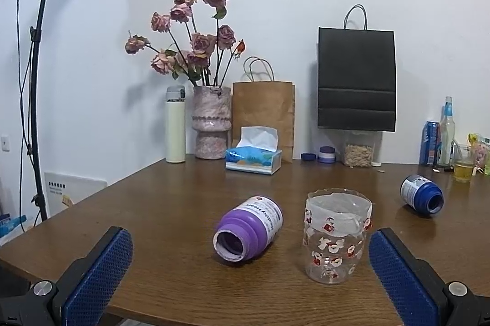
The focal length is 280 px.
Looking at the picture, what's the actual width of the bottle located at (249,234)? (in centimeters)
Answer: 6.3 cm
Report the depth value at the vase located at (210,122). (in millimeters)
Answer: 877 mm
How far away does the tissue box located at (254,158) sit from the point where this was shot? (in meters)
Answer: 0.739 m
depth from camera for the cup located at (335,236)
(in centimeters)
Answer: 25.3 cm
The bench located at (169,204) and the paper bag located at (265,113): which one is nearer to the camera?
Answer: the bench
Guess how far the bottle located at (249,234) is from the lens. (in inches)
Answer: 11.8 in
